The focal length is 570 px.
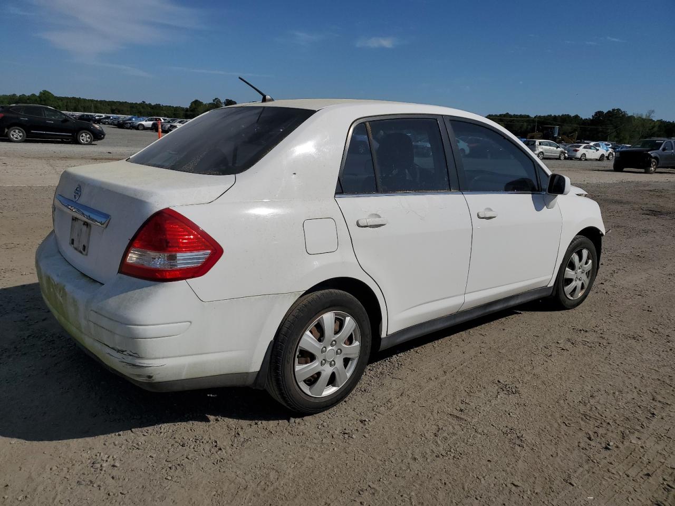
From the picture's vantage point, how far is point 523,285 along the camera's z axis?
14.5ft

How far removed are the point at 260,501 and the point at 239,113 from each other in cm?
236

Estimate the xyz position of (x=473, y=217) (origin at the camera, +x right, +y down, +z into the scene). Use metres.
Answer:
(0.92, -0.24, 3.82)

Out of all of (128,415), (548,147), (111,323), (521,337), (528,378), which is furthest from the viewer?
(548,147)

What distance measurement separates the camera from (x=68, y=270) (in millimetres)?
3055

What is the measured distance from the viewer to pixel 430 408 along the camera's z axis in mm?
3309

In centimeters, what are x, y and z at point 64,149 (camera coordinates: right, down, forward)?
(-1062, -401, 2203)

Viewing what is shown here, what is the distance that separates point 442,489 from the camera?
101 inches

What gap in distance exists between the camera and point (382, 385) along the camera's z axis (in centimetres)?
359

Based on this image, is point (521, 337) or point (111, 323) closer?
point (111, 323)

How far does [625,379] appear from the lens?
3773 millimetres

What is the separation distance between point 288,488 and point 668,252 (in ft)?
24.2

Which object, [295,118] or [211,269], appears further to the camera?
[295,118]

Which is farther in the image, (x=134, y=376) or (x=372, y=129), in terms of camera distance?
(x=372, y=129)

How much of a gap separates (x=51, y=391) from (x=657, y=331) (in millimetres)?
4526

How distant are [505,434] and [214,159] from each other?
219cm

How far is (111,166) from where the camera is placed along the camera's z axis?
11.4 ft

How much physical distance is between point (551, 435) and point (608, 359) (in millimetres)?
1332

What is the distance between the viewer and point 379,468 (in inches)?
107

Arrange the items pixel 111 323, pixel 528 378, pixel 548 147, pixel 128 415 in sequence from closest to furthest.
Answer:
pixel 111 323
pixel 128 415
pixel 528 378
pixel 548 147

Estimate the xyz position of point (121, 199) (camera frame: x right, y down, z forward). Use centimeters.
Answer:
(-106, -26, 276)

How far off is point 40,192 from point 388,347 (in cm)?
894

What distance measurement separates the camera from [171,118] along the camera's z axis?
6291 cm
